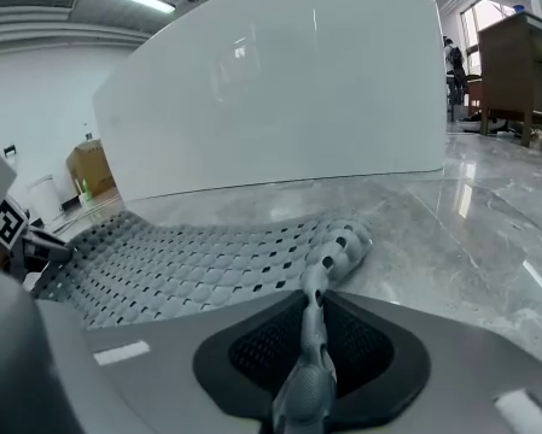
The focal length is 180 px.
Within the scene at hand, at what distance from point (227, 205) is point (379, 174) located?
0.374 metres

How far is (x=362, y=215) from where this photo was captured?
0.836ft

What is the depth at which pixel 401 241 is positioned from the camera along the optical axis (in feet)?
0.611

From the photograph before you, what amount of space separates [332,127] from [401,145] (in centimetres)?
17.1

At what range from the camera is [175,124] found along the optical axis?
52.3 cm

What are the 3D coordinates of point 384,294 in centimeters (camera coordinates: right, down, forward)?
(9.9, 7.4, 14.0)

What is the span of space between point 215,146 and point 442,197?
0.564 metres

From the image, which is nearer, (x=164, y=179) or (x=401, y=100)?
(x=401, y=100)

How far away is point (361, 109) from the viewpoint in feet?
1.081

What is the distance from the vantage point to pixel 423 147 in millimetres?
315

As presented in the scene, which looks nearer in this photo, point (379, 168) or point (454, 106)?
point (379, 168)

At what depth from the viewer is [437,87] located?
0.237 metres

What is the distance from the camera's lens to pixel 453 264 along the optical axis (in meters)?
0.130

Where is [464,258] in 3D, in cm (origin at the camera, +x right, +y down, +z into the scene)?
(20.3, 5.2, 12.8)

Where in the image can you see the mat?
(196,247)

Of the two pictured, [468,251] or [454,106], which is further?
[454,106]

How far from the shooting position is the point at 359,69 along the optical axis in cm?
28.8

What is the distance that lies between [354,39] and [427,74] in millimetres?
184
